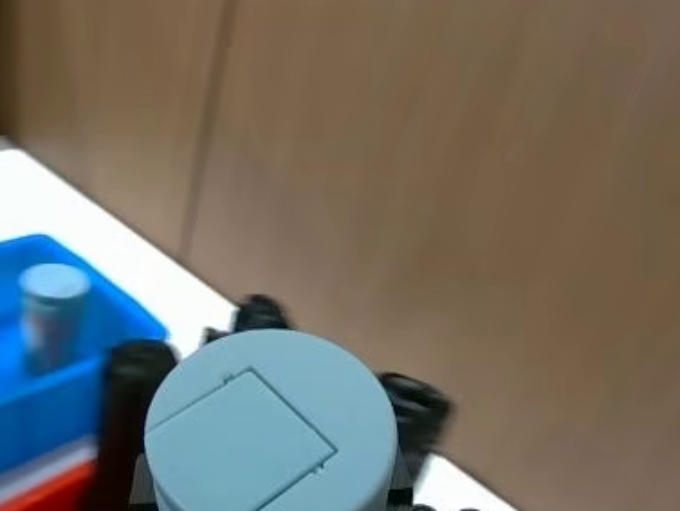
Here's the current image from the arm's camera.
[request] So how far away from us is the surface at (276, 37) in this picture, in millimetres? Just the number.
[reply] 609
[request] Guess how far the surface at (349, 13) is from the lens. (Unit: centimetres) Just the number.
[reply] 56
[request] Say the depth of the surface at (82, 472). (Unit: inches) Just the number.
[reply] 15
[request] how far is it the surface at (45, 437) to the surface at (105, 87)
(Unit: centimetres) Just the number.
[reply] 43
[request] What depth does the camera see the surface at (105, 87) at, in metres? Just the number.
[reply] 0.76
